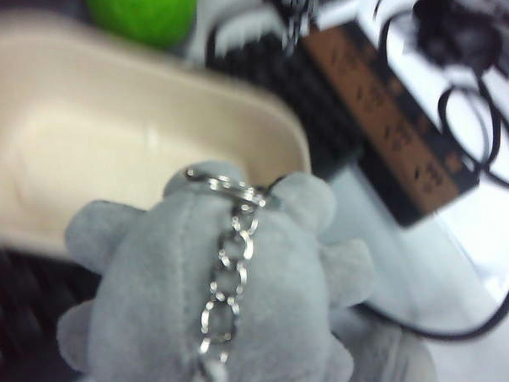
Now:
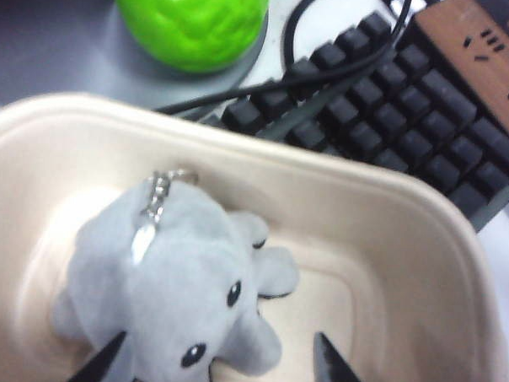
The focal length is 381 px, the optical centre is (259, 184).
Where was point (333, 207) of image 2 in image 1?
[229, 139]
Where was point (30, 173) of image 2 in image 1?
[20, 92]
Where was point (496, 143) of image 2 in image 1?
[343, 124]
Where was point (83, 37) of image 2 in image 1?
[48, 18]
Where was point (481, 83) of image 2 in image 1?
[340, 88]
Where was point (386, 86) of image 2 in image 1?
[275, 79]
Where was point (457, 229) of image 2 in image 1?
[298, 150]
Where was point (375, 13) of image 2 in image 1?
[272, 31]
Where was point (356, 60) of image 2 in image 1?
[257, 60]
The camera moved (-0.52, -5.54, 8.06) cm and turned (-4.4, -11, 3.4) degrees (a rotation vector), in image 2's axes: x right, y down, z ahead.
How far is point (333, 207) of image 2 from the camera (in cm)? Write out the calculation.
Same point in image 1: (229, 139)
Lens distortion: small
Without the rotation = (229, 139) rotated by (4.4, 11, -3.4) degrees = (299, 108)
Parallax in y = 108 - 207 = -99 px
Pixels from centre = 108 - 184 = -76 px
Depth = (focal length * move down - pixels from centre * move ahead) / parallax = (381 * (-5.54) - (-76) * 8.06) / (-99) = (-2110.74 - (-612.56)) / (-99) = -1498.18 / (-99) = 15.1 cm
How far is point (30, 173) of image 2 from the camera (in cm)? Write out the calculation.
Same point in image 1: (20, 92)
Lens distortion: small
Without the rotation = (20, 92) rotated by (4.4, 11, -3.4) degrees = (103, 82)
Parallax in y = 82 - 173 = -91 px
Pixels from centre = 82 - 184 = -102 px
Depth = (focal length * move down - pixels from centre * move ahead) / parallax = (381 * (-5.54) - (-102) * 8.06) / (-91) = (-2110.74 - (-822.12)) / (-91) = -1288.62 / (-91) = 14.2 cm
